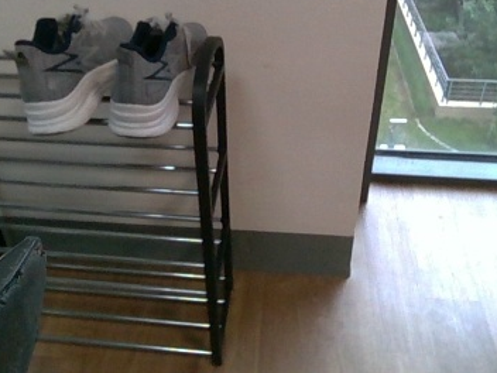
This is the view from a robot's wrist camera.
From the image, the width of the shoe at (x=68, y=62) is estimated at 0.122 m.
